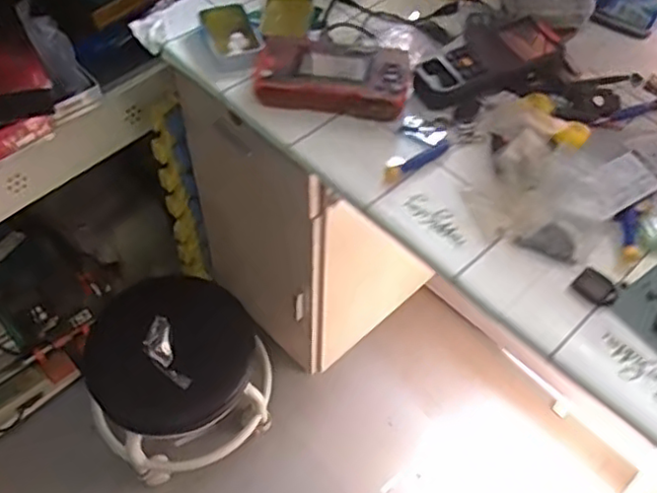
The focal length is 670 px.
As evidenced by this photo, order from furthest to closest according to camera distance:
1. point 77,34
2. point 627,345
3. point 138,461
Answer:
point 138,461
point 77,34
point 627,345

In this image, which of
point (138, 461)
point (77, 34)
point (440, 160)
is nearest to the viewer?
point (440, 160)

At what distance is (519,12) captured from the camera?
82.4cm

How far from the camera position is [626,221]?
2.180ft

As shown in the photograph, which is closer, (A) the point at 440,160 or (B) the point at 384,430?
(A) the point at 440,160

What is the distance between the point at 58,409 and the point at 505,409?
85.7 centimetres

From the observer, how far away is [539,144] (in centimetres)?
68.9

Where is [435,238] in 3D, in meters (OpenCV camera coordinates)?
(0.108, -0.008, 0.674)

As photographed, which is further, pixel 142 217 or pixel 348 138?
pixel 142 217

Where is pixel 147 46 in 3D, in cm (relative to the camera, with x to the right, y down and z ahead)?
(-22.6, -24.9, 83.2)

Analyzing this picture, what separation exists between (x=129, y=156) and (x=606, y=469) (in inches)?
41.47

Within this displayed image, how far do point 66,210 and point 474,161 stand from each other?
83.2cm

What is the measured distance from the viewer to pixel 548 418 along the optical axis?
1.294 metres

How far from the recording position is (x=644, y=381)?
58.0 centimetres

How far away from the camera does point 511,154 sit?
0.661 metres

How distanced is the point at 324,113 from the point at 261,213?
0.466 metres

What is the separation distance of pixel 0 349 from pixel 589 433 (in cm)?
109.1

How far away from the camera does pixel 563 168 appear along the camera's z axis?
0.677 m

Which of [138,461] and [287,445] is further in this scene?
[287,445]

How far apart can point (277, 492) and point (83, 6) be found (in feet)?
2.927

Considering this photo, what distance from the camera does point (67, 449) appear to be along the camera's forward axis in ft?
4.054

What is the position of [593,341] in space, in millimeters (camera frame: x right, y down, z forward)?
(239, 86, 601)

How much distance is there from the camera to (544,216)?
665 millimetres
